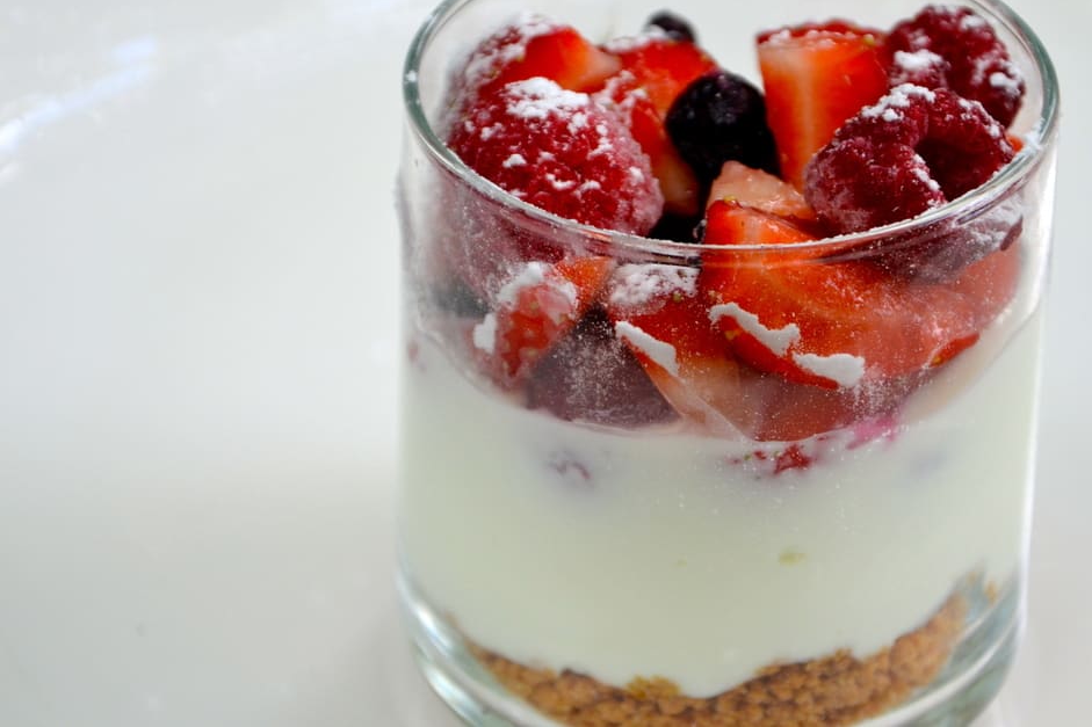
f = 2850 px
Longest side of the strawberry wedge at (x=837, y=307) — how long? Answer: 29 mm
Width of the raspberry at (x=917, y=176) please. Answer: 19 mm
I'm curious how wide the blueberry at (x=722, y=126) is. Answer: 14 mm
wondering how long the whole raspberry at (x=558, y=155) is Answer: 23 mm
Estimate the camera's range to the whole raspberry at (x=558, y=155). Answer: 301 mm
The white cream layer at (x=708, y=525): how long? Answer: 69 mm
